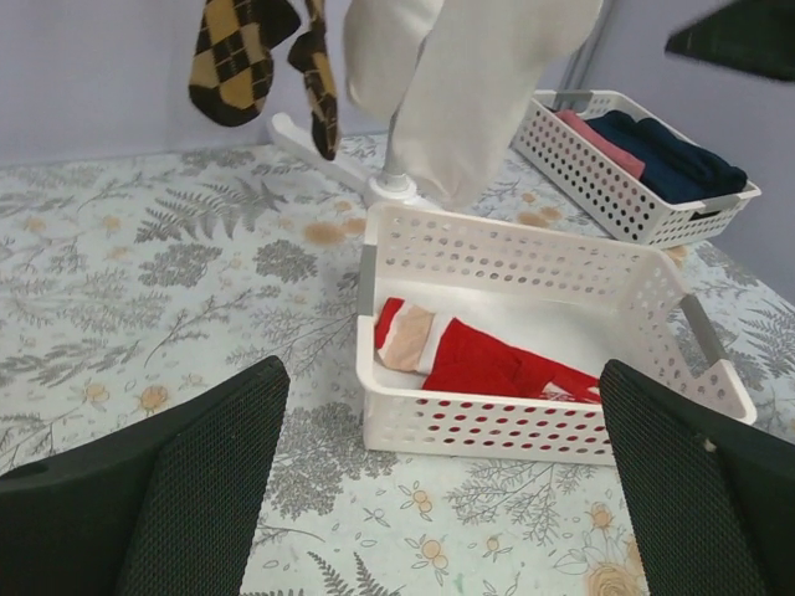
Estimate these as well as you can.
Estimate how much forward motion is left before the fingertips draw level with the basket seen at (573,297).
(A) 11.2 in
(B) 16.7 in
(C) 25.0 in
(A)
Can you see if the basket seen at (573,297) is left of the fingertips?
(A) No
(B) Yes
(A)
